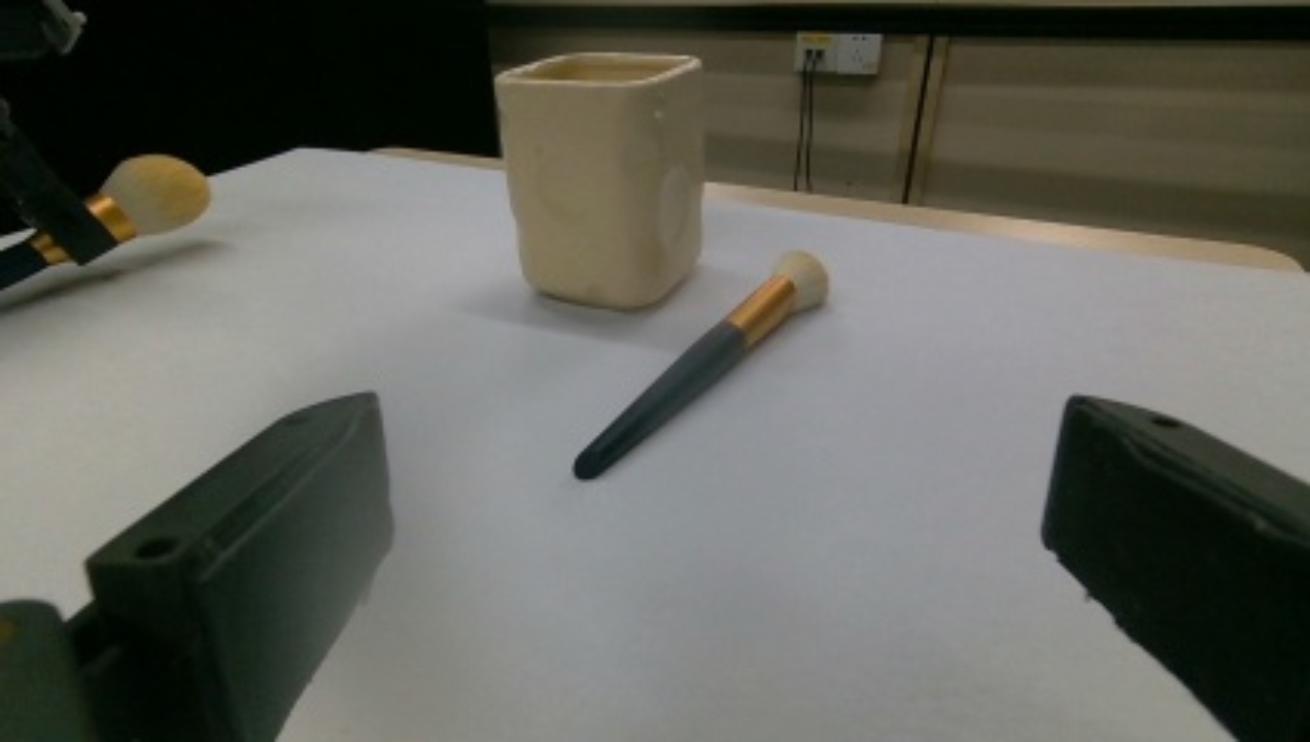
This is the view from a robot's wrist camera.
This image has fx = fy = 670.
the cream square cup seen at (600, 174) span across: 96 millimeters
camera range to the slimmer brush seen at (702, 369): 272 millimeters
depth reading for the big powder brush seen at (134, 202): 404 millimeters
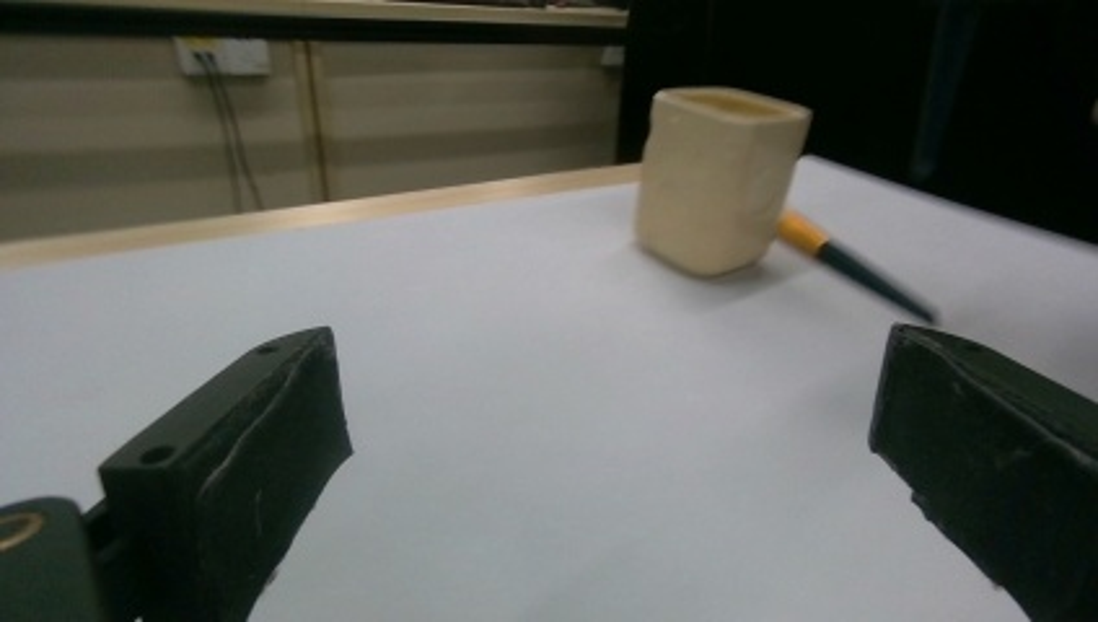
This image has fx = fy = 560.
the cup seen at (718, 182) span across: 98 millimeters
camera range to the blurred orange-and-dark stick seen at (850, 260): 407 millimeters
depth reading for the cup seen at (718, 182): 348 millimeters
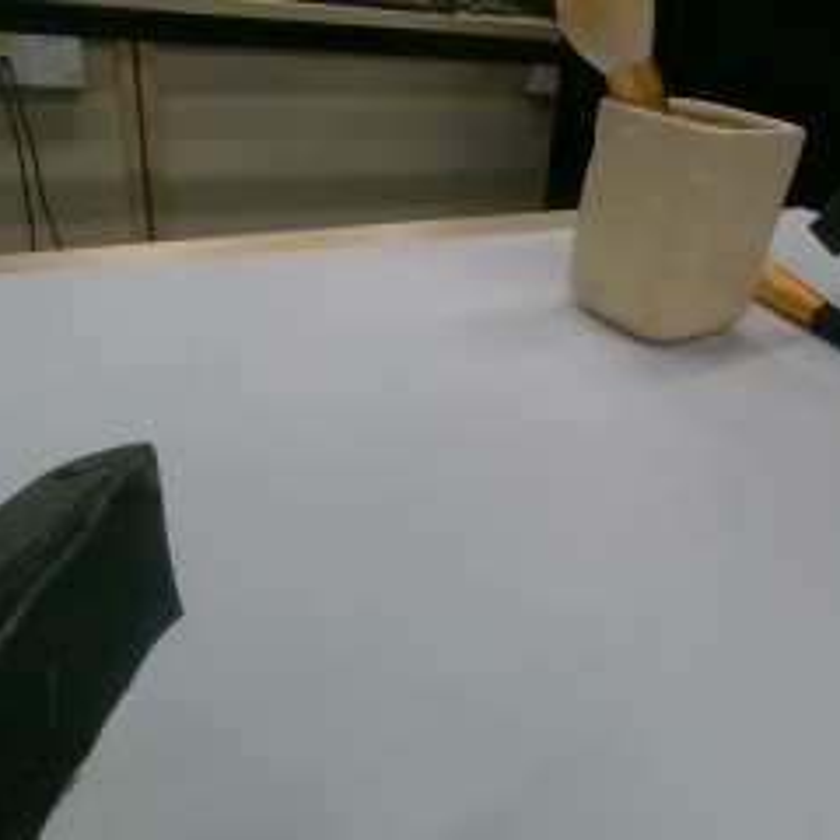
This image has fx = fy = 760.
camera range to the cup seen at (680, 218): 357 millimeters
